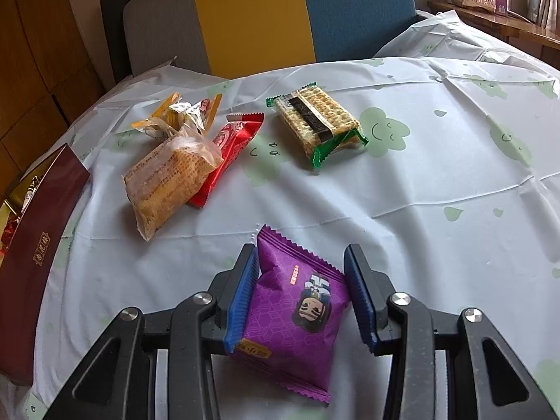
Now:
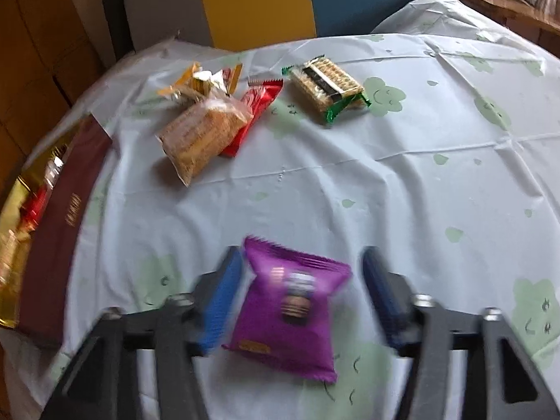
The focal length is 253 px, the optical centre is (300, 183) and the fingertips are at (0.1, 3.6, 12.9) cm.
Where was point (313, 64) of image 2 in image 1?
[301, 94]
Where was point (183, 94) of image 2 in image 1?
[158, 127]
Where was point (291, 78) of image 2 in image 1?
[276, 110]
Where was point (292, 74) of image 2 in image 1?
[277, 106]
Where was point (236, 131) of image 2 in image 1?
[204, 177]
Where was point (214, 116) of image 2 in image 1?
[179, 158]
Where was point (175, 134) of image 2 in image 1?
[139, 176]
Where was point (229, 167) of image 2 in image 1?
[196, 221]
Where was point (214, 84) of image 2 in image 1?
[190, 118]
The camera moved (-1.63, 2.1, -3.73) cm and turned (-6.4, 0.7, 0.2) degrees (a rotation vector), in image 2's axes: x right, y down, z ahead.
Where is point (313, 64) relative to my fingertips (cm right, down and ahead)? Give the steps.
Match in image 1: (301, 94)
Lens distortion: too large to triangulate
Depth by eye ≈ 26.1 cm
Right of the camera ≈ 1.4 cm
Down from the camera ≈ -13.3 cm
From the fingertips = (right, down, depth) - fingertips = (1.4, -13.3, 26.1) - (0.1, 3.6, 12.9) = (1.3, -16.9, 13.2) cm
Between the fingers? no
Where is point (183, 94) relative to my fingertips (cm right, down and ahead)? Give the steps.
Match in image 1: (158, 127)
Lens distortion: too large to triangulate
Depth by eye ≈ 25.6 cm
Right of the camera ≈ -13.5 cm
Down from the camera ≈ -10.3 cm
From the fingertips = (right, down, depth) - fingertips = (-13.5, -10.3, 25.6) - (0.1, 3.6, 12.9) = (-13.6, -13.9, 12.7) cm
Between the fingers? no
